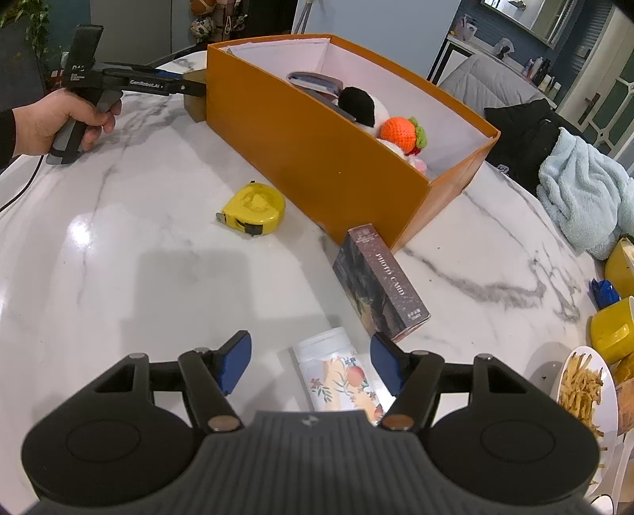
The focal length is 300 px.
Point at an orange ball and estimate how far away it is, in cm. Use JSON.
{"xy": [399, 131], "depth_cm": 27.9}
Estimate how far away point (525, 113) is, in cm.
54.6
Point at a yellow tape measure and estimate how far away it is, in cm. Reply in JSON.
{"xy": [256, 210], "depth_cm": 26.2}
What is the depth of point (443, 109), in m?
0.314
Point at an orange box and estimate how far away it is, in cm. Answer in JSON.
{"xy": [329, 167], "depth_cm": 23.4}
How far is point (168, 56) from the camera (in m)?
1.870
